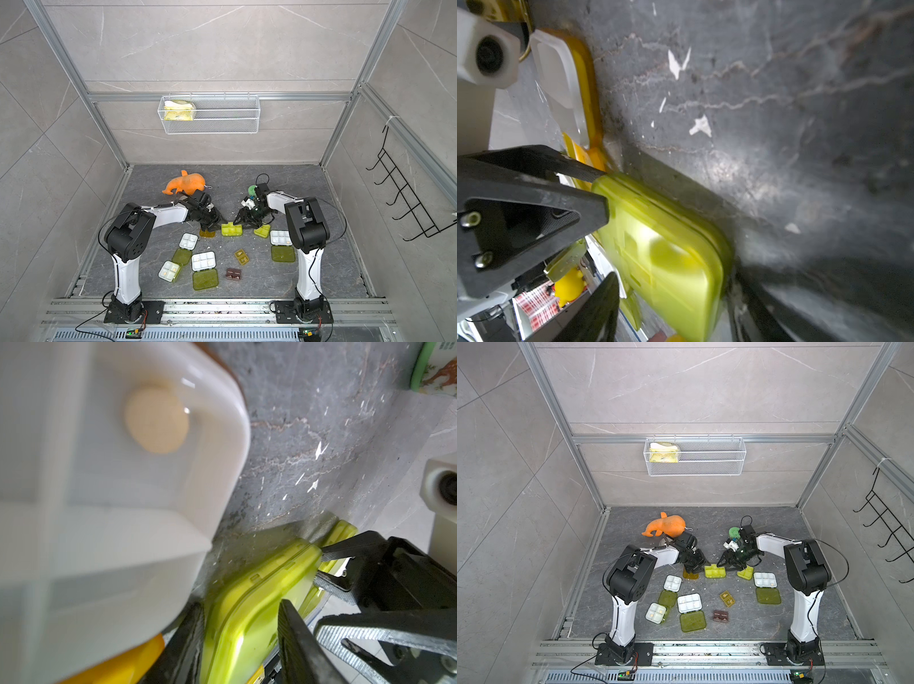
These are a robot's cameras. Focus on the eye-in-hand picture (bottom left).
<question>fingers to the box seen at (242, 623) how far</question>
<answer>0.4 inches</answer>
